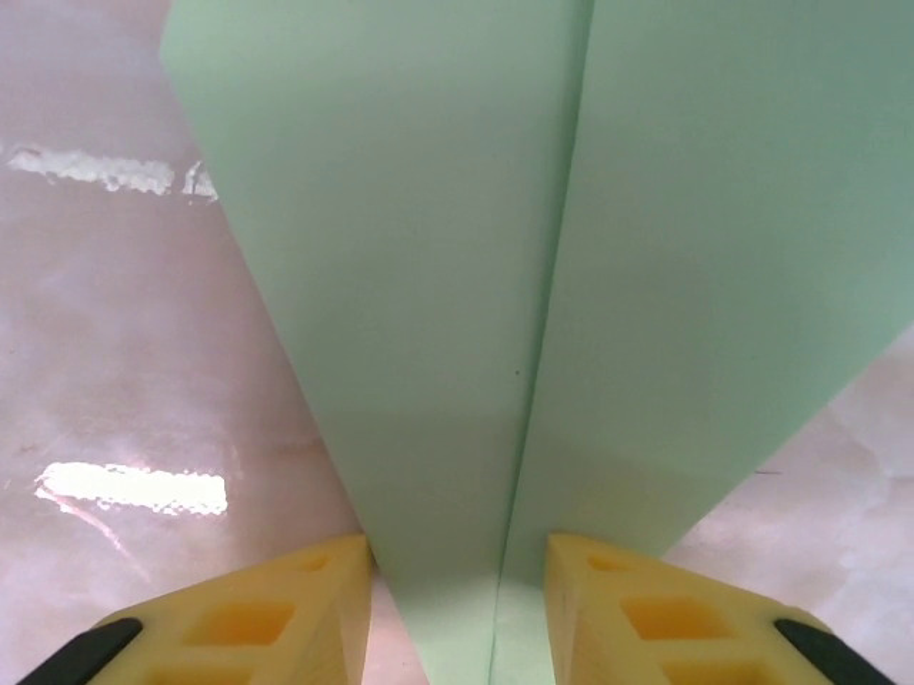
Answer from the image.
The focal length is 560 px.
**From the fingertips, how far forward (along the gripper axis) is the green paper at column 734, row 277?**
11 mm

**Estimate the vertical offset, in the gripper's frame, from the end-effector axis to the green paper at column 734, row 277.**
up: 46 mm

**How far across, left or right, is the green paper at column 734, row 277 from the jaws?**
right: 41 mm

